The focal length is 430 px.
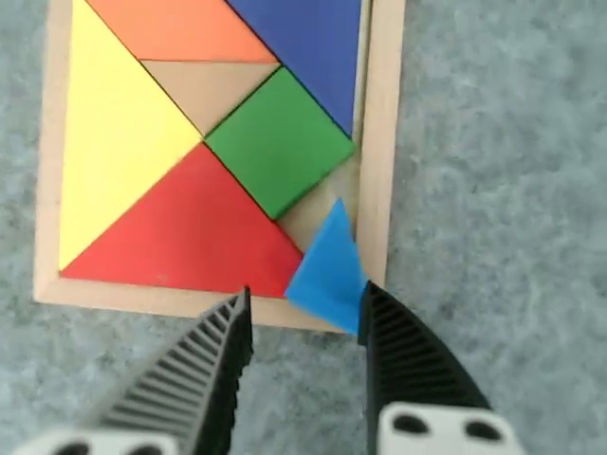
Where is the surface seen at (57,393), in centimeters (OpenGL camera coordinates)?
(-9.9, -6.7, -17.2)

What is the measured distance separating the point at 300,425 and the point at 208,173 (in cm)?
9.7

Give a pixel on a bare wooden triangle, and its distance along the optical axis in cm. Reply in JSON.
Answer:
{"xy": [200, 90], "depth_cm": 15.3}

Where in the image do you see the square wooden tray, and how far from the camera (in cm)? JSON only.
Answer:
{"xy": [378, 142], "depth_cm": 14.5}

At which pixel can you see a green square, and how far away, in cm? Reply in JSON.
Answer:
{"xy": [280, 142], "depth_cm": 15.0}

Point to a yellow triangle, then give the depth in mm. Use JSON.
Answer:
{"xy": [115, 153], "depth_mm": 162}

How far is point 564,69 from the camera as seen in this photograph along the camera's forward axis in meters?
0.134

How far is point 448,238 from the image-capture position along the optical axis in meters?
0.144

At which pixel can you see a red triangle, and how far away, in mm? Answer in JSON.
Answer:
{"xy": [191, 232], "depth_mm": 160}

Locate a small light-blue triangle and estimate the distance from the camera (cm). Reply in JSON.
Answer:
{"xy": [327, 270], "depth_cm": 14.7}

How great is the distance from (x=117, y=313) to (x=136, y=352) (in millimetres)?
17

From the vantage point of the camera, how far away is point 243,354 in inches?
4.61

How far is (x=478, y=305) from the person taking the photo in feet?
0.476

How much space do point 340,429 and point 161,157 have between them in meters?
0.118

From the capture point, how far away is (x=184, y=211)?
15.9 centimetres

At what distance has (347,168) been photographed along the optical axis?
14.9 centimetres

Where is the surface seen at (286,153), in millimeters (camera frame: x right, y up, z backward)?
(-6, 25, -150)

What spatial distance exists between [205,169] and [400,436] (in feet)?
0.375

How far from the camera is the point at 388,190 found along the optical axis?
146mm

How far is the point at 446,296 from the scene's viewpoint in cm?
14.6
